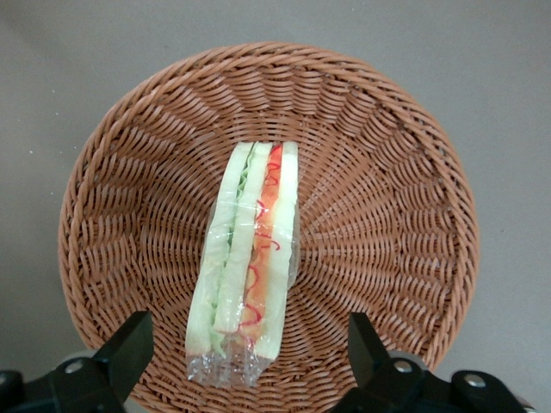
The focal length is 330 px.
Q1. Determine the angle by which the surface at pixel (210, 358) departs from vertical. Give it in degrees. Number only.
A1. 81

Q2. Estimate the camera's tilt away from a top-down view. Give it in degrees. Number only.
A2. 8

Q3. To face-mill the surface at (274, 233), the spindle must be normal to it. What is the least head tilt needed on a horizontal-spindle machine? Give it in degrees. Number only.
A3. 50

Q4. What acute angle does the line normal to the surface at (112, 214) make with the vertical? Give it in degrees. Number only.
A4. 60

